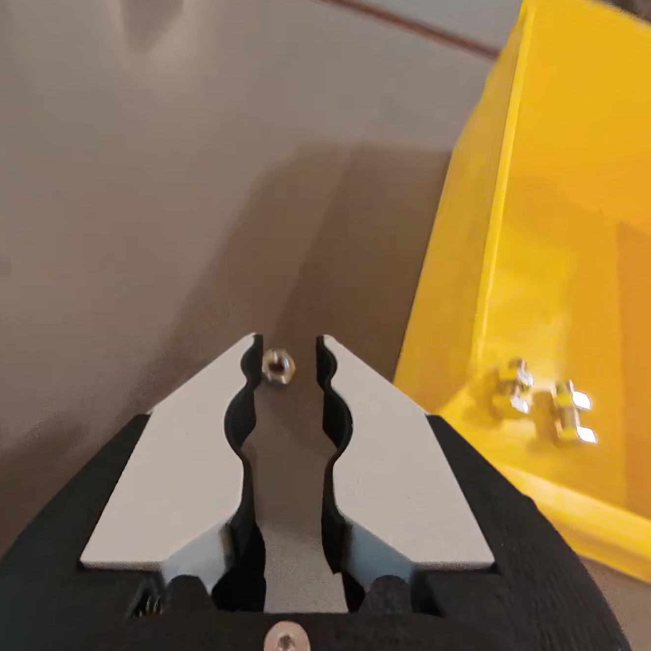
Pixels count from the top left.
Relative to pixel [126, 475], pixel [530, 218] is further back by 10.1 inches.
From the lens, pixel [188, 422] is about 3.5 inches away.
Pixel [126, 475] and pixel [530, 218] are 13.4 inches apart.
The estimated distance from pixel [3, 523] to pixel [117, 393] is 2.7 inches.
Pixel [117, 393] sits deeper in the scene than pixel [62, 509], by 4.6 inches.
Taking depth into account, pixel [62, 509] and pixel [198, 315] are 6.2 inches apart.
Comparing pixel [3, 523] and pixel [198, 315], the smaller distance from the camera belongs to pixel [3, 523].
